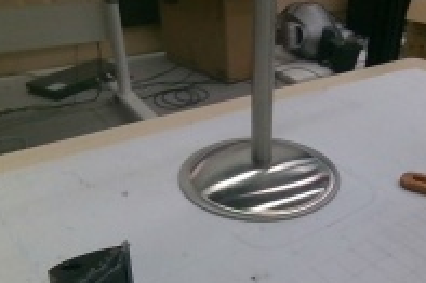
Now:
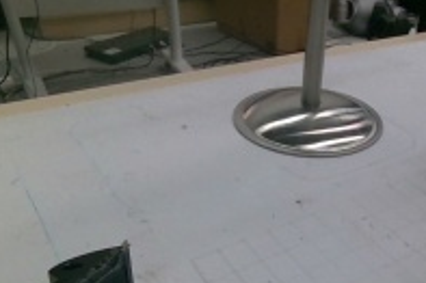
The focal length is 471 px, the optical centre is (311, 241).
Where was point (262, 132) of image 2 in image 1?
[211, 195]
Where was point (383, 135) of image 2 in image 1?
[341, 188]
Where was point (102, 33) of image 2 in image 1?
[44, 68]
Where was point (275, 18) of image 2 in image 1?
[224, 46]
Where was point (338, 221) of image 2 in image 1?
out of view
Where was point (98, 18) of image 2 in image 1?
[39, 53]
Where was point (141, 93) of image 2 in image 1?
[76, 156]
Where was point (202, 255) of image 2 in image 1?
out of view
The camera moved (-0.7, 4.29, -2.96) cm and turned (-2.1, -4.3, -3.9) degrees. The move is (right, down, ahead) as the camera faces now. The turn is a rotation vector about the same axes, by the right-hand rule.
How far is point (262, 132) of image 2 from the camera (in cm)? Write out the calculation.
In image 1: (211, 195)
Lens distortion: small
Corrected for the turn = (211, 195) rotated by (2.1, 4.3, 3.9) degrees = (251, 173)
Disparity in y = 173 - 132 = 41 px
Pixels from centre = 173 - 241 = -68 px
Depth = (focal length * move down - pixels from centre * move ahead) / disparity = (471 * 4.29 - (-68) * (-2.96)) / 41 = (2020.59 - 201.28) / 41 = 1819.31 / 41 = 44.4 cm
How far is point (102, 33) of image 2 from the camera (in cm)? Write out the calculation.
In image 1: (44, 68)
Lens distortion: small
Corrected for the turn = (44, 68) rotated by (2.1, 4.3, 3.9) degrees = (98, 39)
Disparity in y = 39 - 33 = 6 px, too small to triangulate
Depth by eye ≈ 228.6 cm
